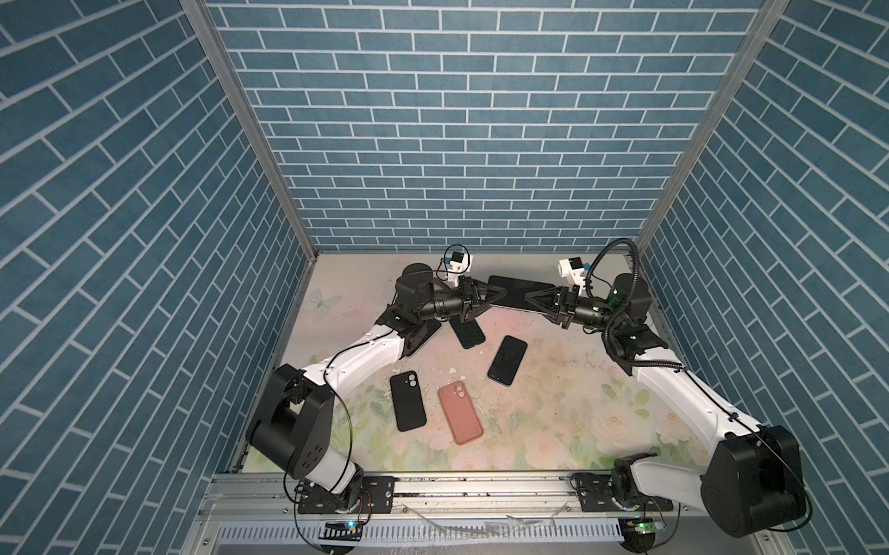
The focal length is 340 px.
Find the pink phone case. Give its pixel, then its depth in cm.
(462, 418), 86.3 cm
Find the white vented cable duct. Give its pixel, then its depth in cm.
(585, 530), 71.4 cm
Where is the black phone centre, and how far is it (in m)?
(503, 368), 0.946 m
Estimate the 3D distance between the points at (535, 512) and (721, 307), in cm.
68.2
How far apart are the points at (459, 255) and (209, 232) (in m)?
0.561
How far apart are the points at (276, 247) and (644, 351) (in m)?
1.030
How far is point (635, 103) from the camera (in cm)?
87.2
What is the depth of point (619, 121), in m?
0.911
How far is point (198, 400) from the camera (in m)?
0.729
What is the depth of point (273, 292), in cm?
102.6
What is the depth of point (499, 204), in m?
1.111
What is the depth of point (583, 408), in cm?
88.3
